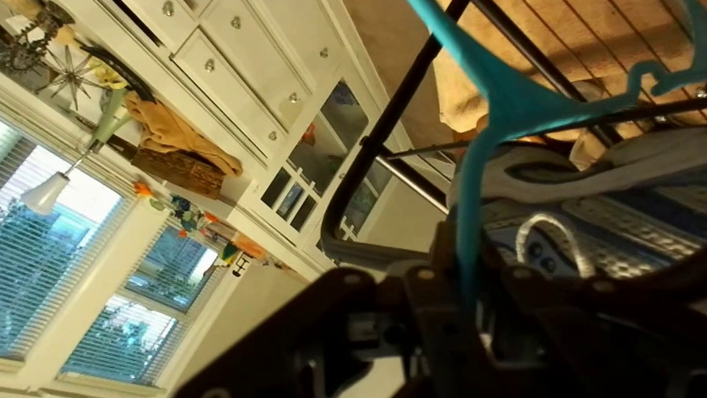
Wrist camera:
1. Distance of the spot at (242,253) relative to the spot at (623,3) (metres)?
around 2.11 metres
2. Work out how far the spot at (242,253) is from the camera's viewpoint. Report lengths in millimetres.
around 2396 millimetres
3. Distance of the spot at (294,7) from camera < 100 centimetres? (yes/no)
no
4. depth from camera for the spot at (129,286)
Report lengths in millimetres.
around 2391 millimetres
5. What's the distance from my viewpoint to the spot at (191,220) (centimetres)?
around 221 centimetres
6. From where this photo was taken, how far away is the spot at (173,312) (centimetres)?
around 265 centimetres
